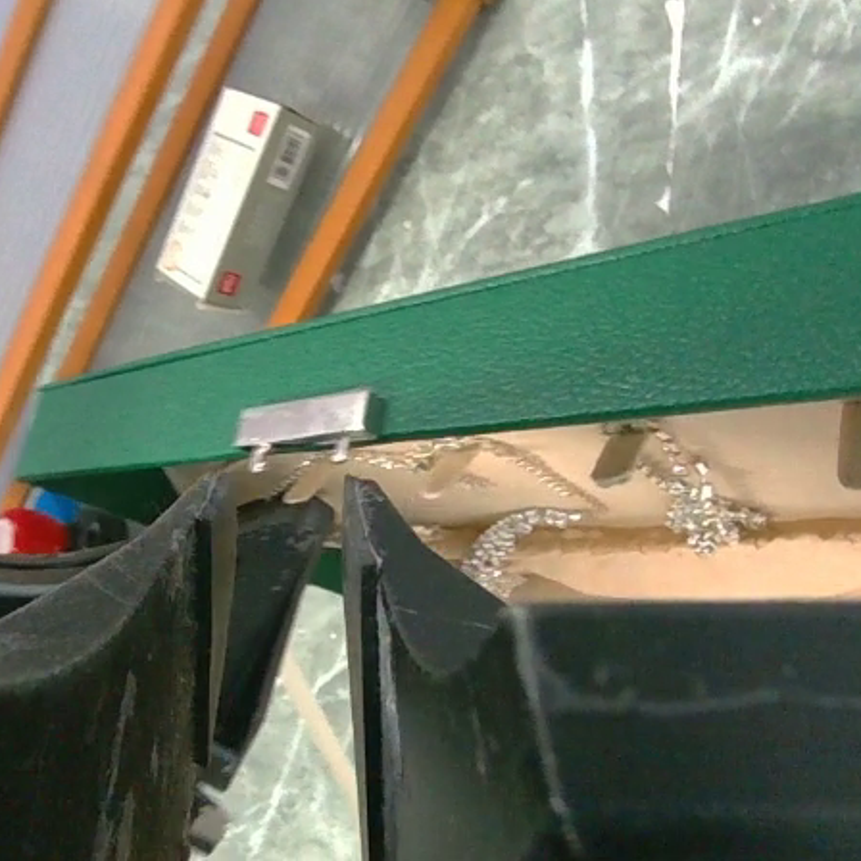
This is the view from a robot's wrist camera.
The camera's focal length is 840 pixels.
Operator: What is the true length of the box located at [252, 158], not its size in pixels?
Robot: ~0.111 m.
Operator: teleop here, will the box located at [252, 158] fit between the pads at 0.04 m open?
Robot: Nope.
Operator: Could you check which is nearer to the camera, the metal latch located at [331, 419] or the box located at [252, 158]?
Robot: The metal latch.
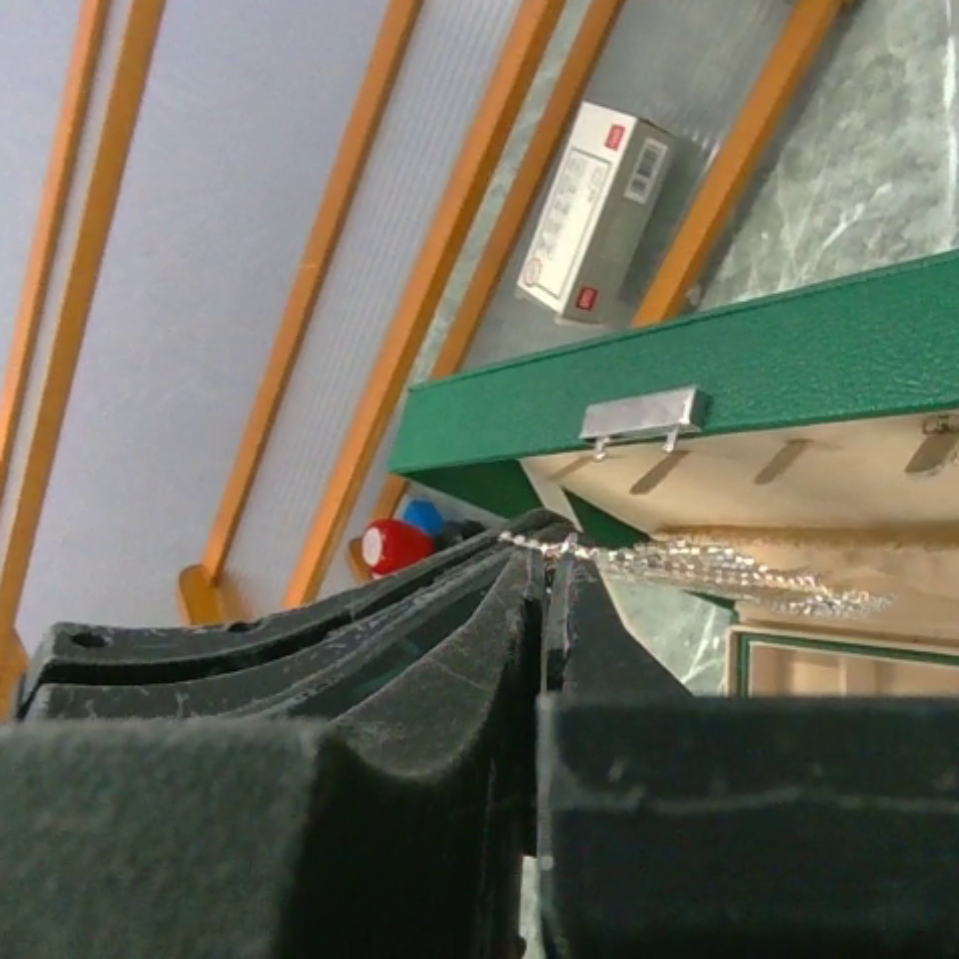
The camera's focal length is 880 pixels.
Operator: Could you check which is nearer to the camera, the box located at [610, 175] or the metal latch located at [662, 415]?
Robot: The metal latch.
